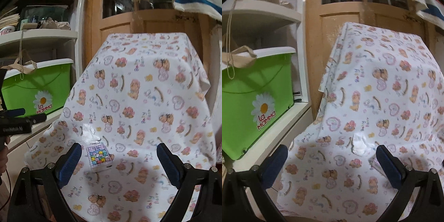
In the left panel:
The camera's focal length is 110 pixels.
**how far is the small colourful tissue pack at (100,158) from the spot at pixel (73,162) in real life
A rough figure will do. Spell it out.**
Seventeen centimetres.

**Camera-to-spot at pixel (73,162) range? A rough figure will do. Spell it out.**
Nine centimetres.

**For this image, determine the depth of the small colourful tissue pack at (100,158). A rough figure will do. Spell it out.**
Twenty-four centimetres.

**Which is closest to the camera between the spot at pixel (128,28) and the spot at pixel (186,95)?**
The spot at pixel (186,95).

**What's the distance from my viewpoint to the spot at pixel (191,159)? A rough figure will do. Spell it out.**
Twenty-two centimetres.

